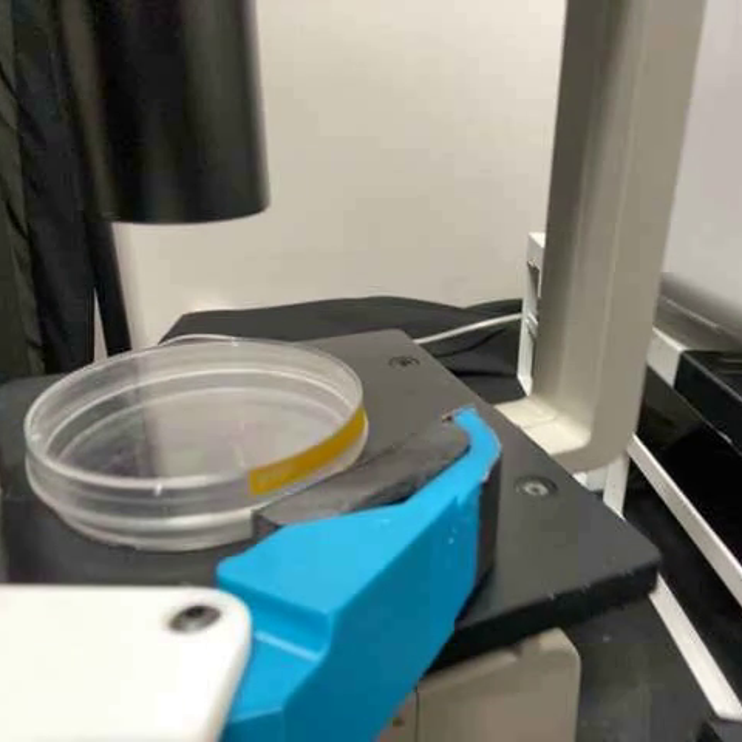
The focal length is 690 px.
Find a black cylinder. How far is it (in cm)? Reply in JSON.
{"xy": [163, 70], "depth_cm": 13.8}
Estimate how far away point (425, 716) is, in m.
0.198
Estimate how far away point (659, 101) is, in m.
0.187
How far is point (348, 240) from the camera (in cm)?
73.6
